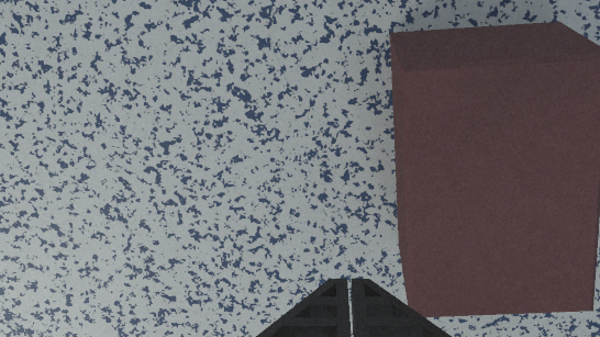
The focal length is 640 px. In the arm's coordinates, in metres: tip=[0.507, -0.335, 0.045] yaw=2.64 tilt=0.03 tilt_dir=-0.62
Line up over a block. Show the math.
Block: at (499, 167)
Where the gripper would land: (347, 158)
Error right in the image ≈ 0.043 m
Error up in the image ≈ 0.018 m
Image right, in the arm's axes = (cos(yaw), sin(yaw)) = (cos(2.64), sin(2.64)) = (-0.877, 0.481)
Image up, in the arm's axes = (-sin(yaw), cos(yaw)) = (-0.481, -0.877)
Move = error right × image right + error up × image up = 0.043 × (-0.877, 0.481) + 0.018 × (-0.481, -0.877) = (-0.046, 0.005) m
Target = tip + move = (0.507, -0.335) + (-0.046, 0.005) = (0.461, -0.330) m
Length of the move = √((-0.046)² + 0.005²) = 0.046 m
Lined up to begin with (within 0.02 m)? 0.046 ≥ 0.02, so no
